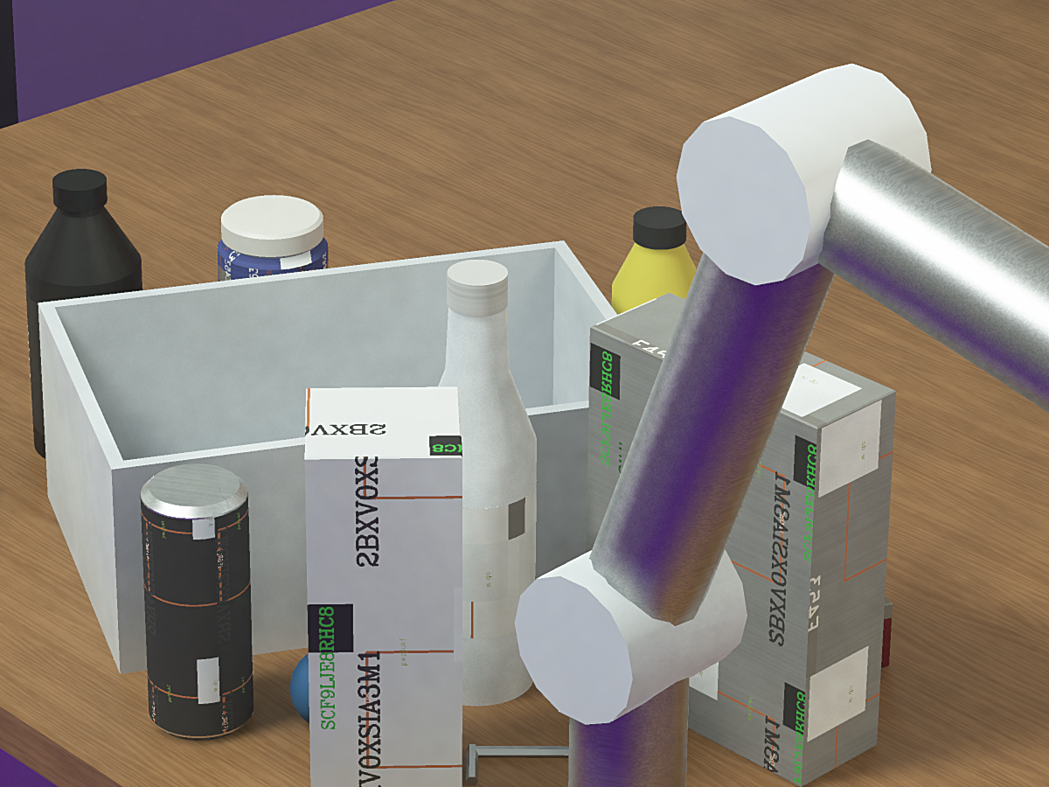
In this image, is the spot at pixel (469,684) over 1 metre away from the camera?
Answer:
Yes.
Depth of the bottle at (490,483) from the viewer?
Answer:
2.05 metres.
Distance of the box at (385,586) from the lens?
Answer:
1.95 metres.
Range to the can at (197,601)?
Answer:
2.04 metres.
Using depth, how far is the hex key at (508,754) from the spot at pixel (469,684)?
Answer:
0.06 metres.
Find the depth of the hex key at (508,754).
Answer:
2.07 metres.
